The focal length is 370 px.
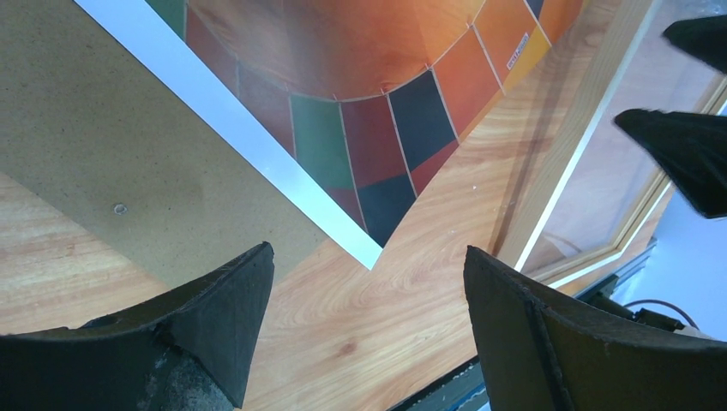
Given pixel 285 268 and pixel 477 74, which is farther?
pixel 477 74

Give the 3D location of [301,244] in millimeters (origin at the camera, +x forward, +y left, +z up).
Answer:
(213, 40, -20)

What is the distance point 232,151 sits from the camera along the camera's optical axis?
0.548 ft

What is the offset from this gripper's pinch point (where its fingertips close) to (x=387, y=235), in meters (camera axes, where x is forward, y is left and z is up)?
(0.099, -0.013, 0.000)

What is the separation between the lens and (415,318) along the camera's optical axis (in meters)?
0.33

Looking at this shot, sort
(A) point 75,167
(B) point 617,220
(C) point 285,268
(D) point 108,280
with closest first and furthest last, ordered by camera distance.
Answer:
(A) point 75,167 < (D) point 108,280 < (C) point 285,268 < (B) point 617,220

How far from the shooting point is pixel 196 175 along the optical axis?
0.532 ft

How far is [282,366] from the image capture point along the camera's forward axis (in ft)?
0.82

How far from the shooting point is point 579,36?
0.29m

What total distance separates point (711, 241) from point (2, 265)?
1.03 metres

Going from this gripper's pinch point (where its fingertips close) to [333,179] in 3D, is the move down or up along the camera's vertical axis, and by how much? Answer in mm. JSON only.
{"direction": "up", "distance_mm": 34}

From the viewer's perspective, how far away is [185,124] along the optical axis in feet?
0.49

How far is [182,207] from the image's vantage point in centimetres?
16.4

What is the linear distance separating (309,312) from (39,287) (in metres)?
0.14

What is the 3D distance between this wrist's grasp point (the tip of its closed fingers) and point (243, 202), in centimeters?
7.1

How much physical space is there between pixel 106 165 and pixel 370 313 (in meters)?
0.20

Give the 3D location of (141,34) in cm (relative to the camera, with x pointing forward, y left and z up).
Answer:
(12.9, 8.1, 6.2)

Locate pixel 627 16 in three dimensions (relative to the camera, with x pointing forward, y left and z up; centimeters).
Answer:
(24.7, -17.4, 13.0)

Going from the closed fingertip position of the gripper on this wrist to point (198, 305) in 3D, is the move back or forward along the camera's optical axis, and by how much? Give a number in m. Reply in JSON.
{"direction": "back", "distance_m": 0.065}

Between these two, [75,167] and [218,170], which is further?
[218,170]

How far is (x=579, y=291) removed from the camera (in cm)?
61.4

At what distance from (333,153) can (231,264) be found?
97 millimetres

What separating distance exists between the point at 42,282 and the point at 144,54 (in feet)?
0.32

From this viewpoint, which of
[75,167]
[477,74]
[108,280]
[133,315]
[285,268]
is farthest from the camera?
[477,74]

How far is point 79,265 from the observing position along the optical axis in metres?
0.15

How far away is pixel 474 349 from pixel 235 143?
386 millimetres

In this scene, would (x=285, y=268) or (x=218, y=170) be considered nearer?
(x=218, y=170)
